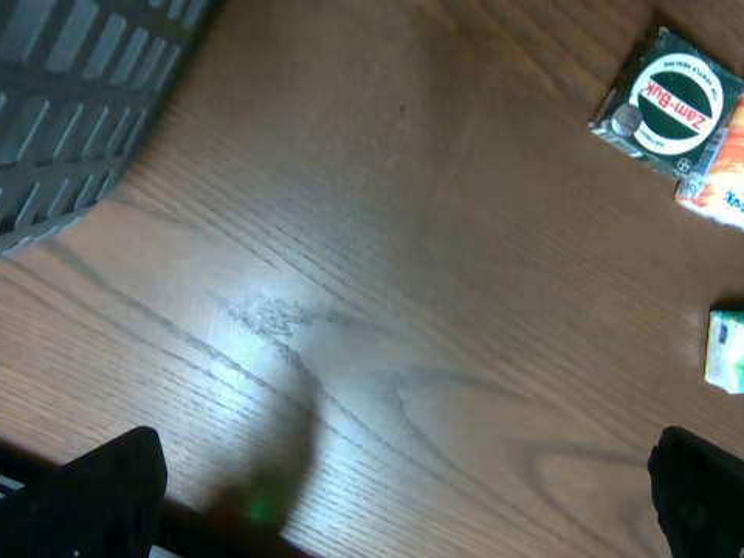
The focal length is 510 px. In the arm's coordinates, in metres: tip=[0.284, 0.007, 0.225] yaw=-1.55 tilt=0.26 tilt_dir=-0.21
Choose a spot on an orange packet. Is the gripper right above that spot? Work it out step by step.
Orange packet: at (735, 188)
Spot straight below the gripper: (379, 258)
Gap right in the image ≈ 0.209 m
Gap up in the image ≈ 0.050 m
Image right, in the arm's axes = (cos(yaw), sin(yaw)) = (cos(-1.55), sin(-1.55)) = (0.021, -1.000)
Image up, in the arm's axes = (-sin(yaw), cos(yaw)) = (1.000, 0.021)
Move = gap right × image right + gap up × image up = 0.209 × (0.021, -1.000) + 0.050 × (1.000, 0.021) = (0.054, -0.208) m
Goal = tip + move = (0.284, 0.007) + (0.054, -0.208) = (0.338, -0.201) m
Length of the move = √(0.054² + (-0.208)²) = 0.215 m
Lined up (within 0.02 m)? 0.215 ≥ 0.02, so no
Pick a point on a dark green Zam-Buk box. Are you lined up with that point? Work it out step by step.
Dark green Zam-Buk box: at (670, 101)
Spot straight below the gripper: (379, 258)
Gap right in the image ≈ 0.166 m
Gap up in the image ≈ 0.098 m
Image right, in the arm's axes = (cos(yaw), sin(yaw)) = (cos(-1.55), sin(-1.55)) = (0.021, -1.000)
Image up, in the arm's axes = (-sin(yaw), cos(yaw)) = (1.000, 0.021)
Move = gap right × image right + gap up × image up = 0.166 × (0.021, -1.000) + 0.098 × (1.000, 0.021) = (0.101, -0.164) m
Goal = tip + move = (0.284, 0.007) + (0.101, -0.164) = (0.385, -0.157) m
Length of the move = √(0.101² + (-0.164)²) = 0.193 m
Lined up (within 0.02 m)? 0.193 ≥ 0.02, so no
